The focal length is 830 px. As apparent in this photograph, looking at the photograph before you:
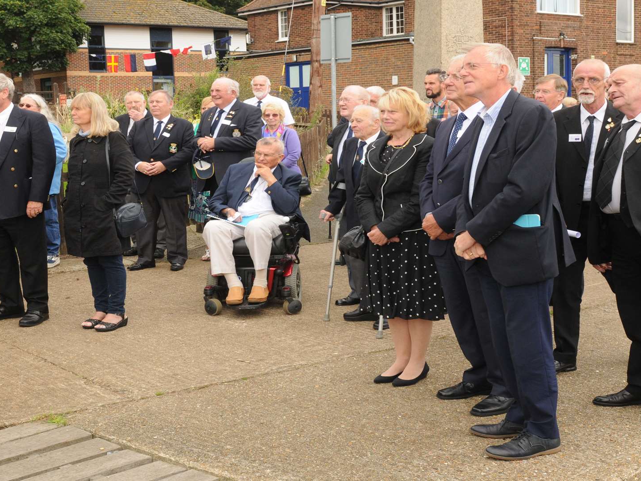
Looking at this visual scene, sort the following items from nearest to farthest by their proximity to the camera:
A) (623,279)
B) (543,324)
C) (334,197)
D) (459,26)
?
(543,324) < (623,279) < (334,197) < (459,26)

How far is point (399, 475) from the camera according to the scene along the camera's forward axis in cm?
389

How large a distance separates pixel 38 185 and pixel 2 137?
1.72 ft

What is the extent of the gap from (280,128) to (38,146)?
2616mm

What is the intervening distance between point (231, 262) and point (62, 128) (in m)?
10.0

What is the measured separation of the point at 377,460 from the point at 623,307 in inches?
75.8

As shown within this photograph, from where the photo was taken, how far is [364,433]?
14.7 feet

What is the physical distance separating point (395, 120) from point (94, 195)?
2.95 metres

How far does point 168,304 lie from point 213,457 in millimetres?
3906

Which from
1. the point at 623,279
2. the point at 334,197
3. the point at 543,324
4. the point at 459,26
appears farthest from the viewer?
the point at 459,26

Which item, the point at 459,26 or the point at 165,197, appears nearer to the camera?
the point at 165,197

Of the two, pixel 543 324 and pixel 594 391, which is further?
pixel 594 391

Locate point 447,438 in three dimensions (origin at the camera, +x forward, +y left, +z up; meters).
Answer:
(4.41, -0.67, -1.05)

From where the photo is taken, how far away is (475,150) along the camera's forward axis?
4.20m

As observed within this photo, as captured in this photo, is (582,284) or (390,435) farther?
(582,284)

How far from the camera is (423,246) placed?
17.6 ft

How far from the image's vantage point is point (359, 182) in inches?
267

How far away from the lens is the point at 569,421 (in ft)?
15.2

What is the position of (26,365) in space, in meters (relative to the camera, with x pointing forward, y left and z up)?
(5.91, 2.10, -0.89)

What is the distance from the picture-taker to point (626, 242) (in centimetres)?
484

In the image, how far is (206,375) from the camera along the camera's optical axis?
18.5ft

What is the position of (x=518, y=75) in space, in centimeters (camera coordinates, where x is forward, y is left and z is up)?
(435, -103, 86)

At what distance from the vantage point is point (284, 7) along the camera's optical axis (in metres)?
43.0
